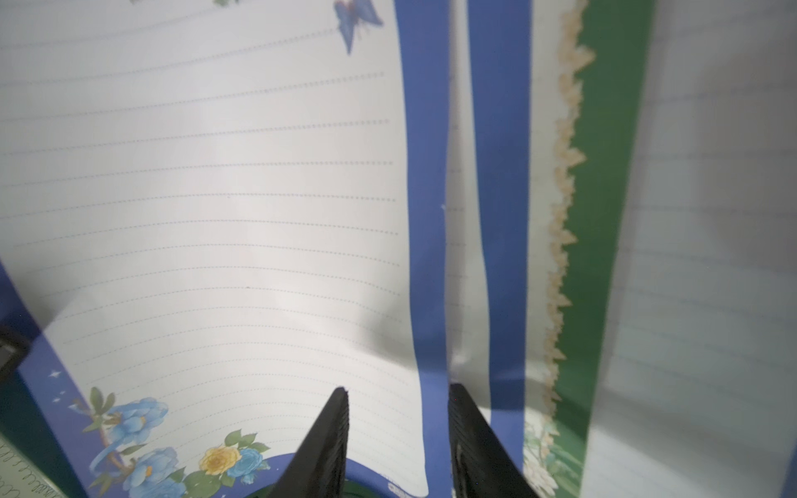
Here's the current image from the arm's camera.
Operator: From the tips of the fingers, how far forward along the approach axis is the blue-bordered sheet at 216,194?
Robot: Approx. 2.8 cm.
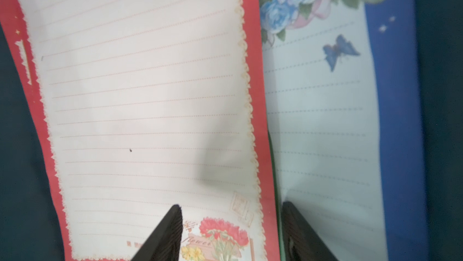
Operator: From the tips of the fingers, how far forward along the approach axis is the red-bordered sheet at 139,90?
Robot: Approx. 3.9 cm.
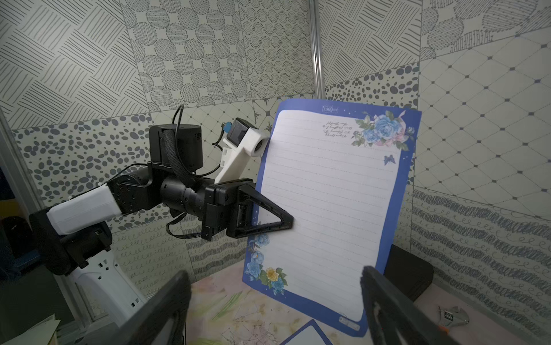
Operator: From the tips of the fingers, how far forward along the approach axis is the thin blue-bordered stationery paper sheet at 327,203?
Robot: Approx. 12.7 cm.
